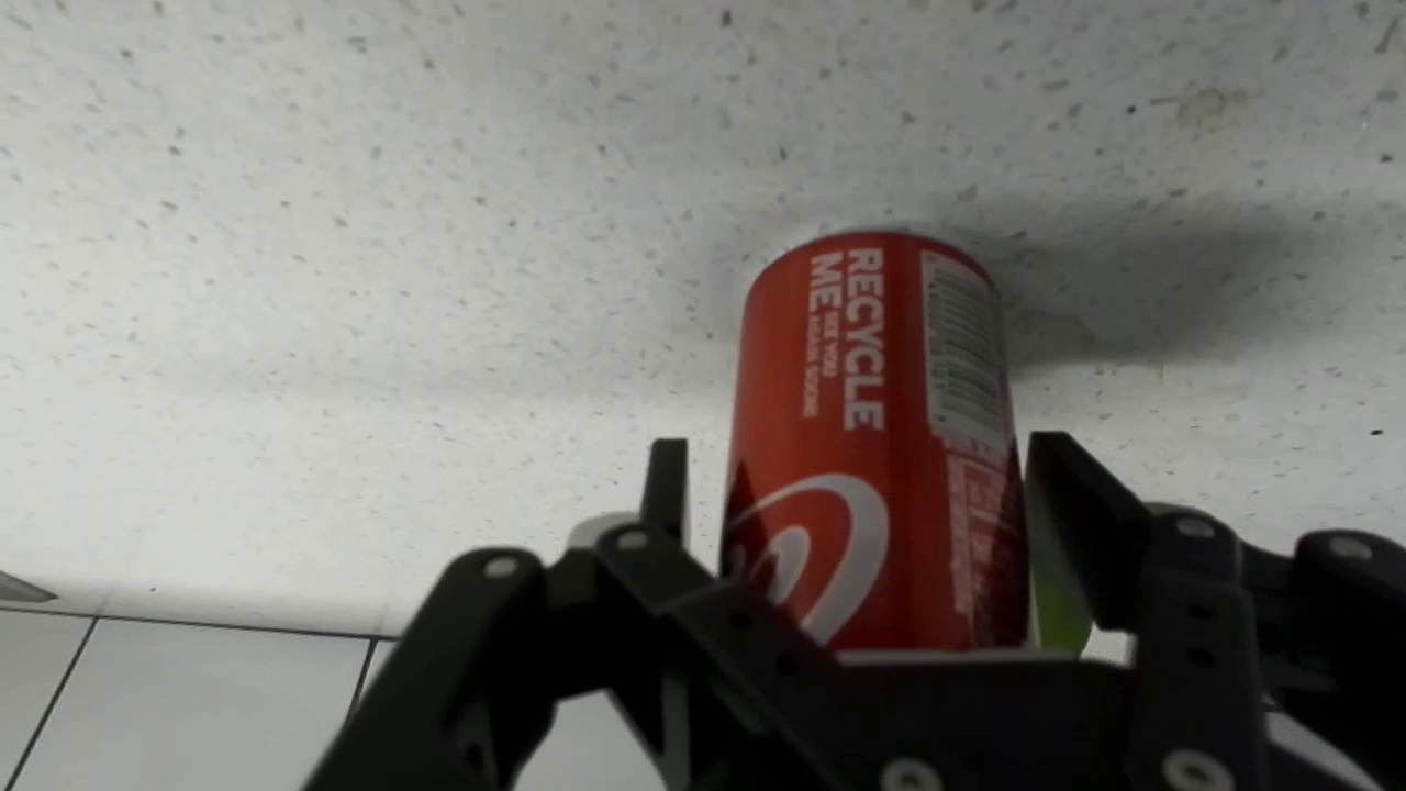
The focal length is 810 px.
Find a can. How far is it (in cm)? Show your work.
Position in the image: (868, 364)
Edge pixels: (732, 440), (1014, 440)
Size in the image = 1014 - 732 = 282 px
Actual size ≈ 5.1 cm
Depth = focal length · actual size / size in the image = 810 · 5.1 / 282 = 14.6 cm
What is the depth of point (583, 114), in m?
0.148
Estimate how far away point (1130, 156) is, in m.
0.144
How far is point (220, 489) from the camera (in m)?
0.328
